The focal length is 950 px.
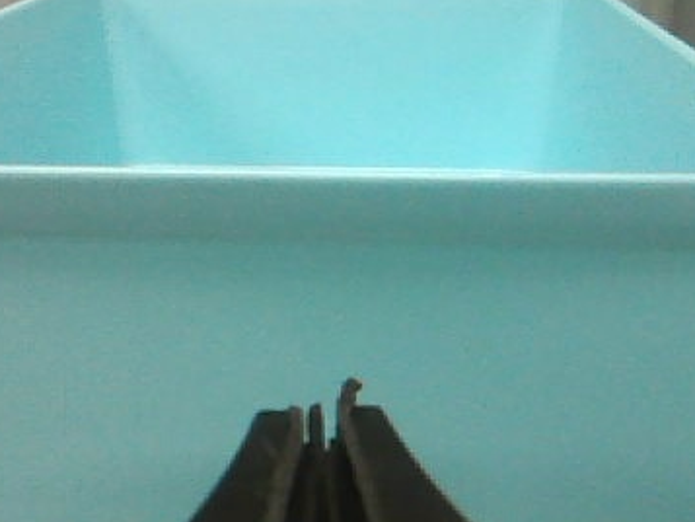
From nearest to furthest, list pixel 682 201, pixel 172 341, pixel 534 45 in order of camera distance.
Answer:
1. pixel 682 201
2. pixel 172 341
3. pixel 534 45

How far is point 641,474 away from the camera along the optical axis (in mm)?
208

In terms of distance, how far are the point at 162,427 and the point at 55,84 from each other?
24.0cm

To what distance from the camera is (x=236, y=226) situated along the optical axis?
0.607 ft

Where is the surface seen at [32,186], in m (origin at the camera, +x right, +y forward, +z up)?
(-0.061, 0.183, 0.014)

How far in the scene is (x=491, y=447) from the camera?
0.207 meters

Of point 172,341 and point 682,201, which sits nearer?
point 682,201

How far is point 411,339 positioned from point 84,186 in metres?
0.072

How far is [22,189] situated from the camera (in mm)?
183

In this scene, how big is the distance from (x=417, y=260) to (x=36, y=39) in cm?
26.1

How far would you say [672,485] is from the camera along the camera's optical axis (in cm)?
20.9

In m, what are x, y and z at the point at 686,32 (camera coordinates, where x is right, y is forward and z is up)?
(0.245, 0.703, 0.166)

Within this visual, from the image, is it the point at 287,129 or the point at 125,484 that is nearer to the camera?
the point at 125,484

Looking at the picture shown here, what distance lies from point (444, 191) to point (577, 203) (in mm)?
24

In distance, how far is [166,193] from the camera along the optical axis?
0.182 m

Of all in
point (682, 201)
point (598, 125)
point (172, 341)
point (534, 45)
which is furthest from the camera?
point (534, 45)

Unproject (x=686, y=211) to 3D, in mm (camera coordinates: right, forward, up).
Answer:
(62, 178, 9)

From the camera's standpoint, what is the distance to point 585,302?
189 mm

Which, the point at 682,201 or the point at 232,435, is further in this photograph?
the point at 232,435

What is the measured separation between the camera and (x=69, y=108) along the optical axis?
41.9cm

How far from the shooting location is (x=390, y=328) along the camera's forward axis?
194 mm

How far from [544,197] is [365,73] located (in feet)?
1.013
